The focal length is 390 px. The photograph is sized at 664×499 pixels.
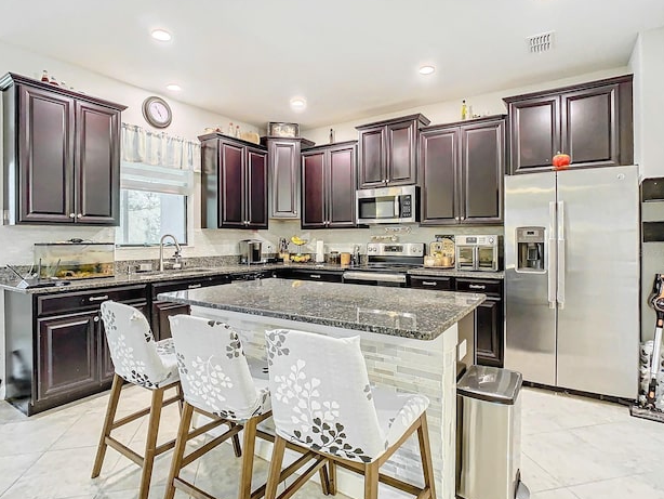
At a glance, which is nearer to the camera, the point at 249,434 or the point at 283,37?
the point at 249,434

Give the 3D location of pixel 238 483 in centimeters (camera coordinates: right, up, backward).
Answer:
(-49, -124, -204)

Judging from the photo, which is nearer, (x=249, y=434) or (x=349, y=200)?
(x=249, y=434)

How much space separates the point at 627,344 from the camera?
3.02 m

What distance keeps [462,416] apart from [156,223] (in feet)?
12.6

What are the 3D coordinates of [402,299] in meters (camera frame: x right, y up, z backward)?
(0.40, -0.28, -2.18)

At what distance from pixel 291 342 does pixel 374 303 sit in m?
0.82

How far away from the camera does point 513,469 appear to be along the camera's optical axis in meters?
1.78

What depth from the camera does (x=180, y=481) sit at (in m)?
1.68

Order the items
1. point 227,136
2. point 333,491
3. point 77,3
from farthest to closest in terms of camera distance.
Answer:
point 227,136 > point 77,3 > point 333,491

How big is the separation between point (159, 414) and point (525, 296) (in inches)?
118

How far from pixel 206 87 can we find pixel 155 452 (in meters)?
3.54

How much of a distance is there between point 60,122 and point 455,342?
350 cm

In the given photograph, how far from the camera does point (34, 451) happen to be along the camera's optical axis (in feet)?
7.78

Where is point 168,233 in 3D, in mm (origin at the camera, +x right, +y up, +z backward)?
(-1902, 187, -4511)

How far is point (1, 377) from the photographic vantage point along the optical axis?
3.17m

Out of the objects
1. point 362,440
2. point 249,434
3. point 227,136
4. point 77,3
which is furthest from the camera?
point 227,136

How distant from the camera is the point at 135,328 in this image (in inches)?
69.9

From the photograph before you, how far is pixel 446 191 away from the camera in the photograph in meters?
4.24

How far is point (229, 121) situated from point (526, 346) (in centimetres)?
437

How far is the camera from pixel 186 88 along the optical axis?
162 inches

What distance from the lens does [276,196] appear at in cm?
527

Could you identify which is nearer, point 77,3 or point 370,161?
point 77,3
